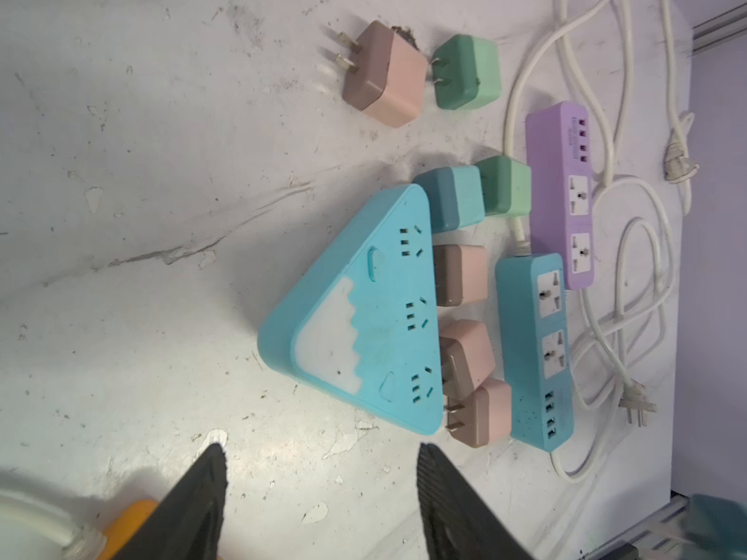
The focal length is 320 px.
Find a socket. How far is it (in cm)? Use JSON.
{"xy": [532, 327], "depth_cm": 26.8}
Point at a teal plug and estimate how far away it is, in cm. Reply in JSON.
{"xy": [450, 185], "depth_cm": 22.1}
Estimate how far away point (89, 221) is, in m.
0.149
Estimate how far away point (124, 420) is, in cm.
15.6
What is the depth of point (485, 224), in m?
0.282
